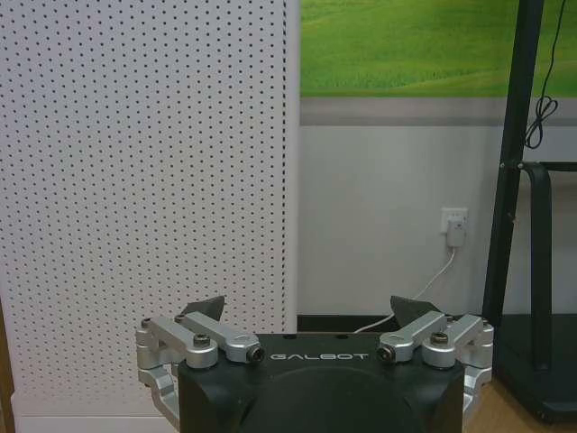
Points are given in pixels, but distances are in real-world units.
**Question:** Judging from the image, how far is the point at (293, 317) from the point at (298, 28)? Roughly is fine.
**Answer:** 50 centimeters

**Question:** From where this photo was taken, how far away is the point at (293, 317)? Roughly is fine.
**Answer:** 67 centimeters

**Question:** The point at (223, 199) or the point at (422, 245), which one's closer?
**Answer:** The point at (223, 199)

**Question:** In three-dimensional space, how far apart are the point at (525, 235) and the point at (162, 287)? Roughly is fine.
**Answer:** 113 centimeters

